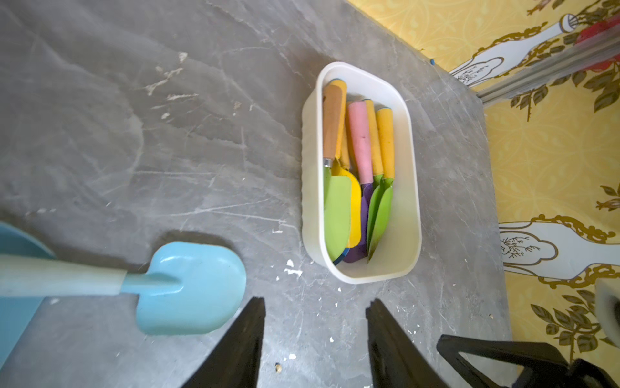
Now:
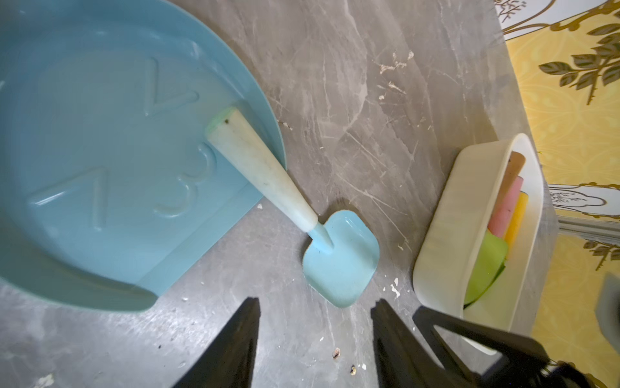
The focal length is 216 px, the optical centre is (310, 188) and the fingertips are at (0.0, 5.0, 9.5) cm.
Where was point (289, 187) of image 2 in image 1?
[50, 272]
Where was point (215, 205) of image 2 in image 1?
out of view
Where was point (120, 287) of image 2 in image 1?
out of view
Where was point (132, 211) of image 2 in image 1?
out of view
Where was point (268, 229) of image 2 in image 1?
[80, 313]
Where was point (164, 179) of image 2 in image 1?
out of view
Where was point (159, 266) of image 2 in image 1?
out of view
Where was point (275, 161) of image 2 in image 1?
[20, 260]
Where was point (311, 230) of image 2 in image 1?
[122, 289]
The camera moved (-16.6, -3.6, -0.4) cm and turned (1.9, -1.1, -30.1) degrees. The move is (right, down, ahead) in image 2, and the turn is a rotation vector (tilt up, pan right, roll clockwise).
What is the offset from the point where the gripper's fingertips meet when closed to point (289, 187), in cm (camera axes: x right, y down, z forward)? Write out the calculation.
Same point in image 1: (50, 272)
Lens distortion: small
Corrected for the turn = (50, 272) rotated by (-1.9, 1.1, 30.1) degrees = (51, 139)
Disparity in x = 51 - 289 = -238 px
Pixels from centre = 51 - 310 = -259 px
Depth = (focal length × move right - pixels from centre × move ahead) / disparity = (216 × (-16.6) - (-259) × (-0.4)) / (-238) = (-3585.6 - 103.6) / (-238) = -3689.2 / (-238) = 15.5 cm
Right of the camera = (x - centre x) × depth / focal length = (289 - 310) × 15.5 / 216 = -1.5 cm
Down from the camera = (y - centre y) × depth / focal length = (187 - 188) × 15.5 / 216 = -0.1 cm
From the fingertips = (right, down, depth) - fingertips = (-1.5, -0.1, 15.5) - (0.0, 5.0, 9.5) = (-1.5, -5.1, 6.0) cm
If I closed now, would that point be between the fingertips? no
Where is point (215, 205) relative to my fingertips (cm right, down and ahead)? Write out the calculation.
Same point in image 1: out of view, so can't triangulate
Estimated depth ≈ 14.8 cm
Right of the camera = (x - centre x) × depth / focal length = (215 - 310) × 14.8 / 216 = -6.5 cm
Down from the camera = (y - centre y) × depth / focal length = (205 - 188) × 14.8 / 216 = 1.2 cm
From the fingertips = (right, down, depth) - fingertips = (-6.5, 1.2, 14.8) - (0.0, 5.0, 9.5) = (-6.5, -3.8, 5.3) cm
If I closed now, would that point be between the fingertips? no
